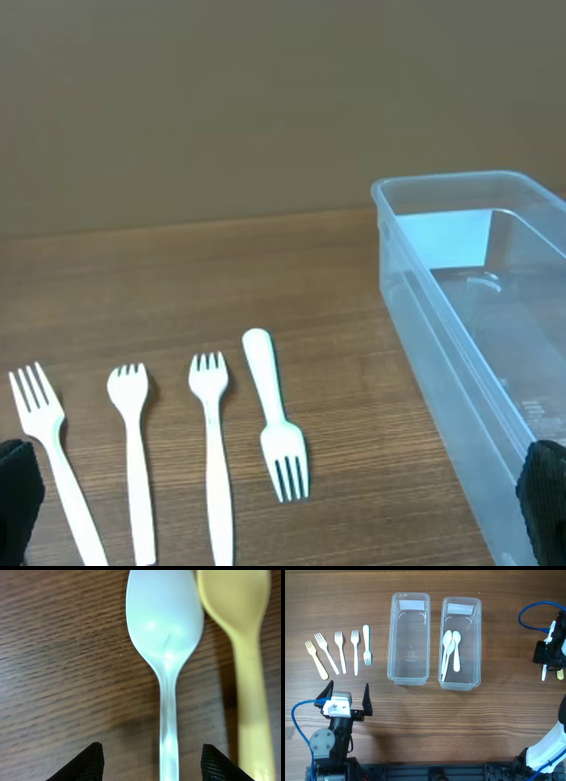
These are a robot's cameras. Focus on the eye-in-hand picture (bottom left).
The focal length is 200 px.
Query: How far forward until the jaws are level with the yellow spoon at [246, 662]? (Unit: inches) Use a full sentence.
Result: The approach-axis offset between the TCP and the yellow spoon at [246, 662] is 0.9 inches.
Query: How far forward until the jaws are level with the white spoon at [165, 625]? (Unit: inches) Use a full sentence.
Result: The approach-axis offset between the TCP and the white spoon at [165, 625] is 0.8 inches.
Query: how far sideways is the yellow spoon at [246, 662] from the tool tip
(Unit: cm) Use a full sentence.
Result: Seen from the wrist camera, the yellow spoon at [246, 662] is offset from the fingertips by 4.7 centimeters right.
